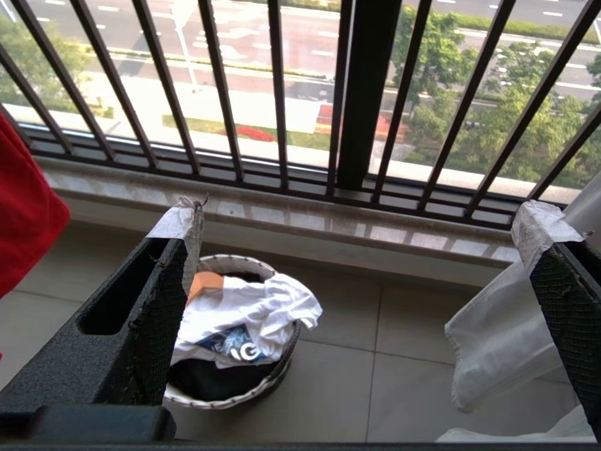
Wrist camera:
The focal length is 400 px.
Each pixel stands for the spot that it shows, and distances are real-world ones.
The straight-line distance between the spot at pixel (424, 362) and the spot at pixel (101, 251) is 96.2cm.
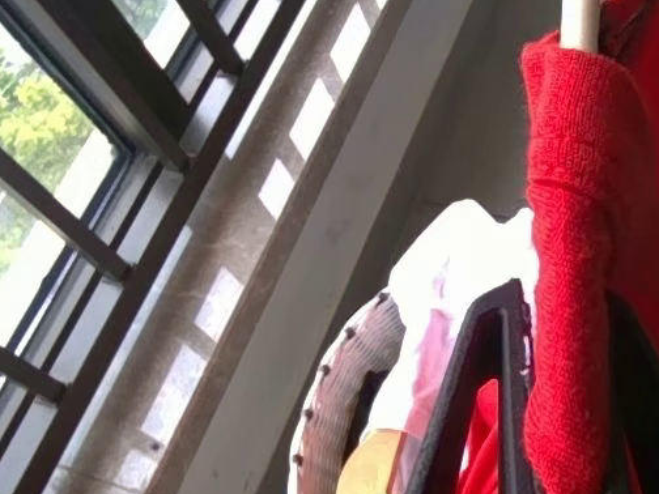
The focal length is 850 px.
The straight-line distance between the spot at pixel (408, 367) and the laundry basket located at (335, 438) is 9.2cm.
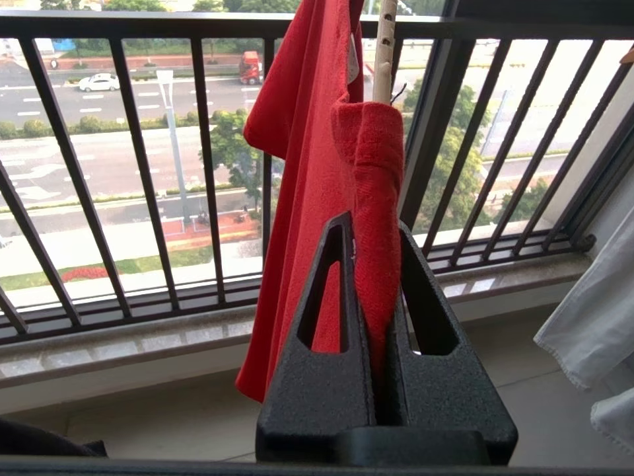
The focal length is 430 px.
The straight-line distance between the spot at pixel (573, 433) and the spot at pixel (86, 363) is 141.8cm.
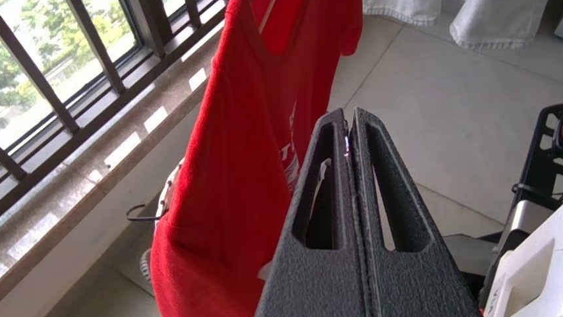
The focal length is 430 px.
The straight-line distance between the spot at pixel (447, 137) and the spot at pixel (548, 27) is 71.2cm.
